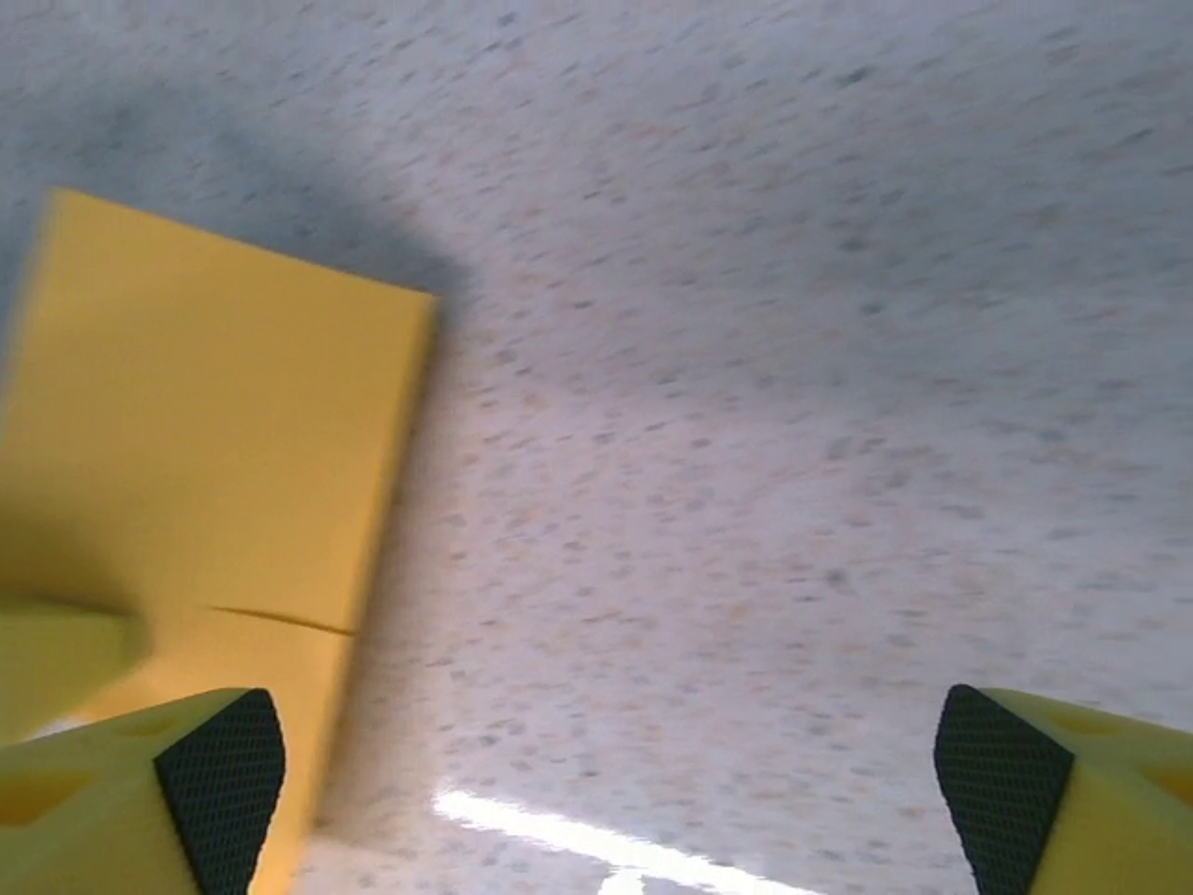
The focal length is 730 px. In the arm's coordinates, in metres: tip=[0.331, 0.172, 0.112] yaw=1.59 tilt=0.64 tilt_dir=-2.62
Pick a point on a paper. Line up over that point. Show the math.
Paper: at (207, 450)
Spot straight below the gripper: (744, 622)
Offset right in the image ≈ -0.135 m
Offset up in the image ≈ 0.047 m
Image right, in the arm's axes = (cos(yaw), sin(yaw)) = (cos(1.59), sin(1.59)) = (-0.019, 1.000)
Image up, in the arm's axes = (-sin(yaw), cos(yaw)) = (-1.000, -0.019)
Move = offset right × image right + offset up × image up = -0.135 × (-0.019, 1.000) + 0.047 × (-1.000, -0.019) = (-0.044, -0.136) m
New position = tip + move = (0.331, 0.172) + (-0.044, -0.136) = (0.287, 0.036) m
Distance to move = √((-0.044)² + (-0.136)²) = 0.143 m
Lined up before moving (within 0.02 m)? 0.143 ≥ 0.02, so no
